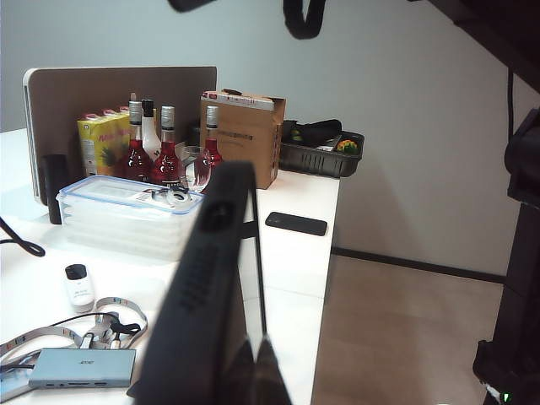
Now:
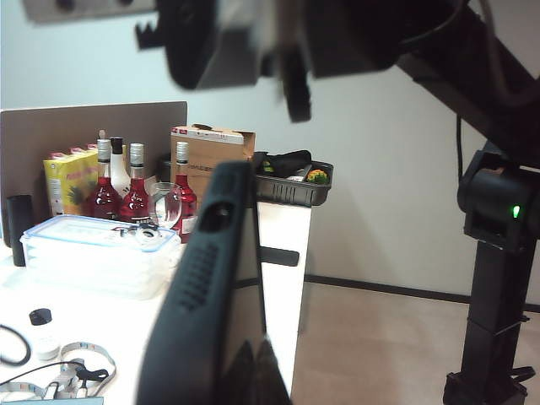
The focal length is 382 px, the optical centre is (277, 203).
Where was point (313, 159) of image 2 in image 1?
[343, 129]
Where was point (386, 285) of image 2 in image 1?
[413, 260]
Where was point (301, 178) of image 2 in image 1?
[330, 148]
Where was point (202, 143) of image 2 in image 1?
[232, 109]
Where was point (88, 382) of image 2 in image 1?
[121, 335]
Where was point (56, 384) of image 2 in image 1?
[92, 335]
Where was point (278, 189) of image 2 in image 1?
[307, 158]
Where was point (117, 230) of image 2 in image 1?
[149, 192]
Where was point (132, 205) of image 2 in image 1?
[162, 168]
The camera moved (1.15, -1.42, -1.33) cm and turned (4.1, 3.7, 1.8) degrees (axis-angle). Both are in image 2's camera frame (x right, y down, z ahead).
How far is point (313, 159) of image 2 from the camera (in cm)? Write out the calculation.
Match in image 1: (343, 129)
Lens distortion: small
Corrected for the turn = (343, 129) rotated by (-4.1, -3.7, -1.8) degrees = (315, 156)
Shift in y = 156 - 159 = -3 px, too small to triangulate
Depth ≈ 226.6 cm
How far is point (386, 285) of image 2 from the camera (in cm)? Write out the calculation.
Match in image 1: (413, 260)
Lens distortion: small
Corrected for the turn = (413, 260) rotated by (-4.1, -3.7, -1.8) degrees = (389, 283)
Shift in x = 389 - 386 = 3 px, too small to triangulate
Depth ≈ 240.0 cm
